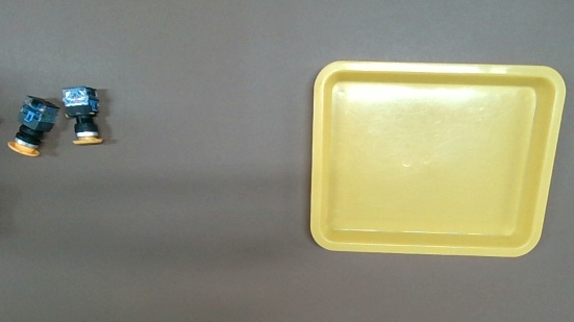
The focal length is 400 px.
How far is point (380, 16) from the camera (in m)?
0.534
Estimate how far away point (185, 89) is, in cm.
57.0
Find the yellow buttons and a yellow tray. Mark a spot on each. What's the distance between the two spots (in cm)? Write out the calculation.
Yellow buttons: pixel (33, 124), depth ≈ 56.1 cm
Yellow tray: pixel (323, 155), depth ≈ 57.1 cm
Gap in the image plane ≈ 40.9 cm
Depth gap = 57.1 − 56.1 = 1.0 cm
Straight-line distance = √(gap in the image plane² + depth gap²) = √(40.9² + 1.0²) = 40.9 cm
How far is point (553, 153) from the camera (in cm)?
55.1
